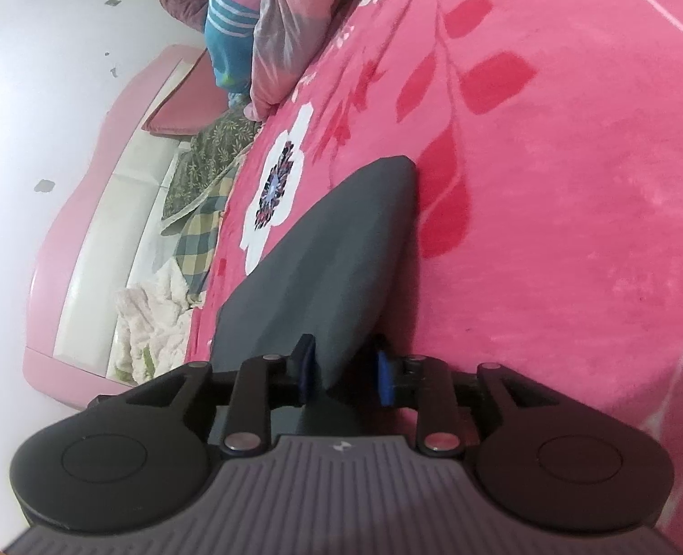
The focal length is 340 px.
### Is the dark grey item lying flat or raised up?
Raised up

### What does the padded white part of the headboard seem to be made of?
It seems to be made of leather or imitation leather.

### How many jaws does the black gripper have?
The gripper has two jaws.

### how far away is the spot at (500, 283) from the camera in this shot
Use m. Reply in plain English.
Maybe 0.117 metres.

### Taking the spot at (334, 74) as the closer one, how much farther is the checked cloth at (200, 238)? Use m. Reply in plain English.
Around 0.453 metres deeper.

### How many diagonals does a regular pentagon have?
Five

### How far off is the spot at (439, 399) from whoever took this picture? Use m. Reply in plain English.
The camera is 0.073 metres from the spot at (439, 399).

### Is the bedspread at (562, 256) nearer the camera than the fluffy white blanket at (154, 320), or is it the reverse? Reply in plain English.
Should be the bedspread.

